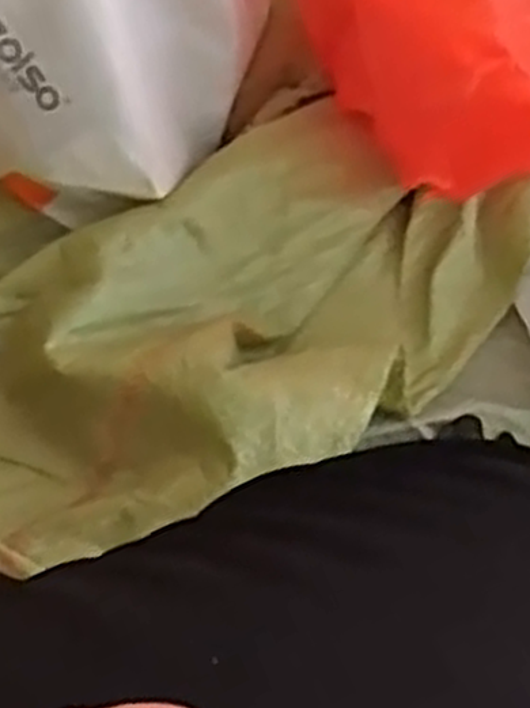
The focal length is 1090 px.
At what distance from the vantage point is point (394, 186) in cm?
83.4

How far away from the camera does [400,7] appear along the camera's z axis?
2.483 ft

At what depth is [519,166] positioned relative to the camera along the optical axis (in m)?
0.728

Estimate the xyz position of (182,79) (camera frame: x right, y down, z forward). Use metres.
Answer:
(-0.060, -0.199, 0.804)

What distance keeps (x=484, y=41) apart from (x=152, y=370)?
0.299 m

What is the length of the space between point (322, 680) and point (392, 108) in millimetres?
556

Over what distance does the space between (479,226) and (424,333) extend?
87 mm

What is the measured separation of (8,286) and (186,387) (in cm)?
16.9

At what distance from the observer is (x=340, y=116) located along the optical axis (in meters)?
0.845

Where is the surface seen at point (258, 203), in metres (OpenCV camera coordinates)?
(-0.005, -0.109, 0.801)

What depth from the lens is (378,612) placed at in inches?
11.84

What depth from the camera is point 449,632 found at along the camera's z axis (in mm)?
297

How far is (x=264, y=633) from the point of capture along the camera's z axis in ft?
0.988

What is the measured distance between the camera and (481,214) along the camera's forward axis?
0.807m

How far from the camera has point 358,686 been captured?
11.67 inches

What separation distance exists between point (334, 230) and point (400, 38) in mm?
141

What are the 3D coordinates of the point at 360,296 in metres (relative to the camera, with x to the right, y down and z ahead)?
(0.070, -0.041, 0.812)
